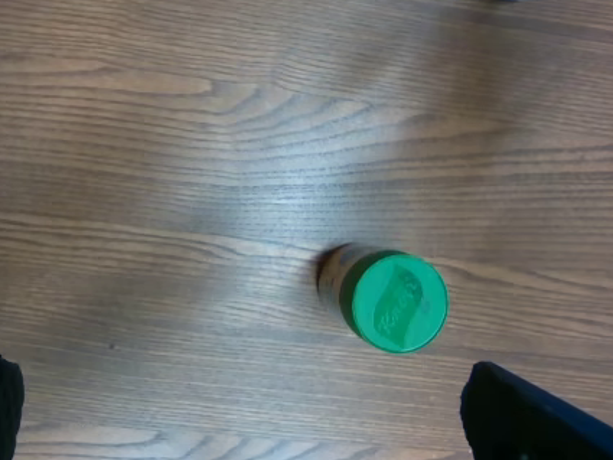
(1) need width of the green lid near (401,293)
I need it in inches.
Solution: Probably around 2.5 inches.
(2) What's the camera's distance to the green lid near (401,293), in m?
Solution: 0.303 metres or so.
